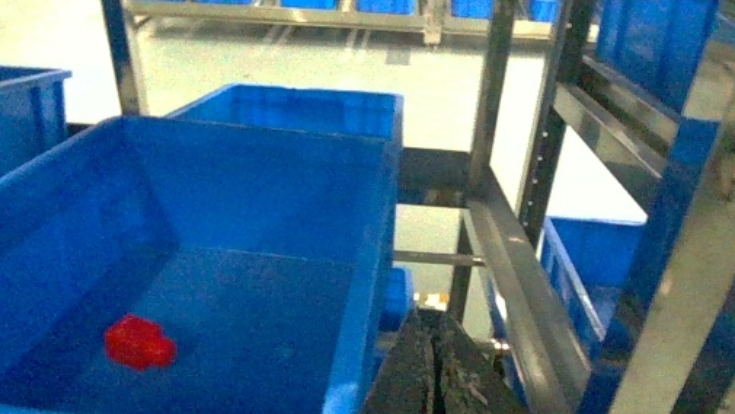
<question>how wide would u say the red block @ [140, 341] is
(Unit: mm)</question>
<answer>About 44 mm.</answer>
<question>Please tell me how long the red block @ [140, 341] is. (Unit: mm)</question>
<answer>About 66 mm.</answer>
